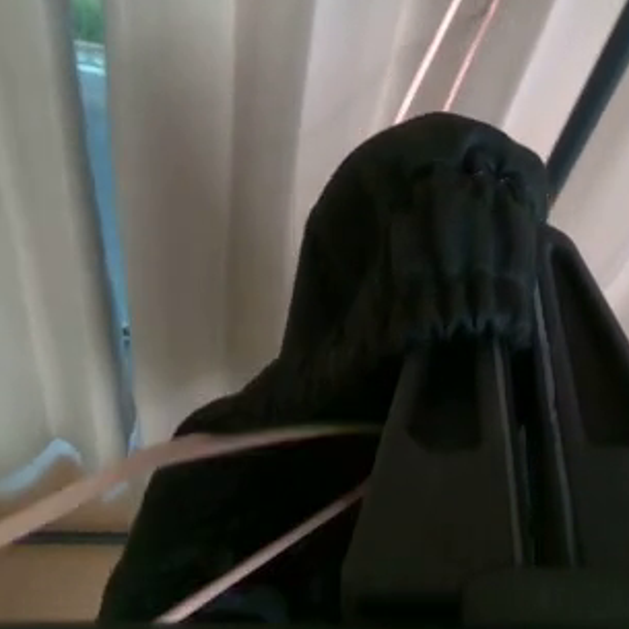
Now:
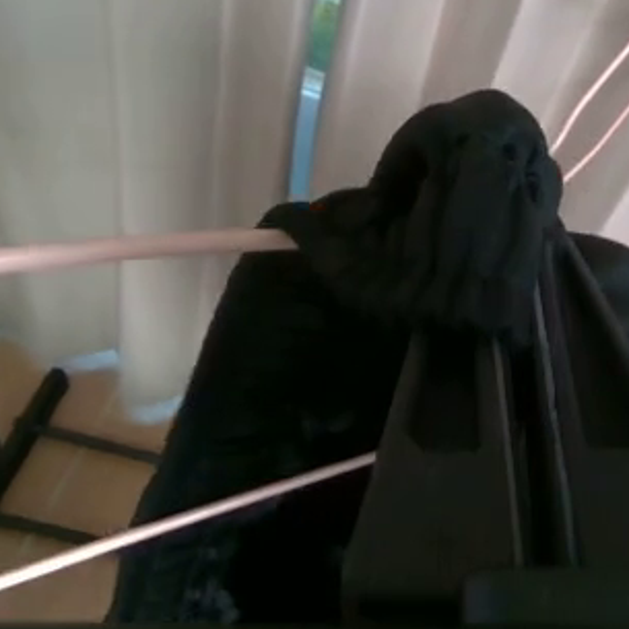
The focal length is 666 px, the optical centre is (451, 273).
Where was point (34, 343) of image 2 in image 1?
out of view
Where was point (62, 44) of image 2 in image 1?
out of view
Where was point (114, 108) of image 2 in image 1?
out of view
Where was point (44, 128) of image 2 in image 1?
out of view
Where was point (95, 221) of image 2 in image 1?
out of view
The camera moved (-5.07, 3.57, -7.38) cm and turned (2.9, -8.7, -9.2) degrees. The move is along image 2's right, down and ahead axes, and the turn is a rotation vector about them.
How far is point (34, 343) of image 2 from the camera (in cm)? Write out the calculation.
Same point in image 1: out of view, so can't triangulate
Depth ≈ 124.2 cm
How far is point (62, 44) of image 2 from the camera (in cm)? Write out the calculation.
Same point in image 1: out of view, so can't triangulate
Depth ≈ 78.3 cm
